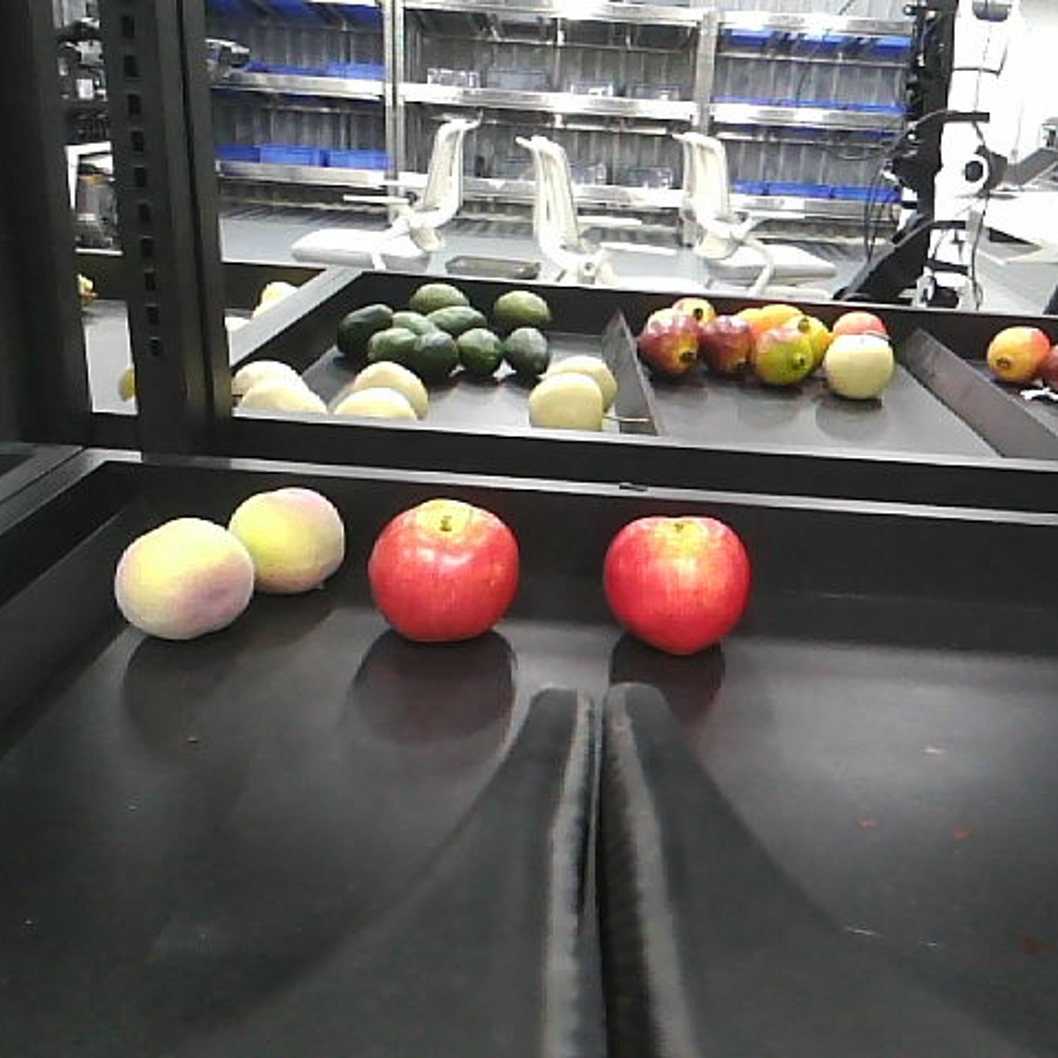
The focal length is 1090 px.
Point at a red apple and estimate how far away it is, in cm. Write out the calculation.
Position in the image: (441, 567)
Endpoints: (369, 569), (516, 569)
Apparent size = 516 - 369 = 147 px
Physical size ~ 9.5 cm
Depth = focal length * physical size / apparent size = 1090 * 9.5 / 147 = 70.4 cm
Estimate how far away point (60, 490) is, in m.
0.77
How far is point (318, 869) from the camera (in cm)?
51.8
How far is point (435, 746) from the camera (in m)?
0.62
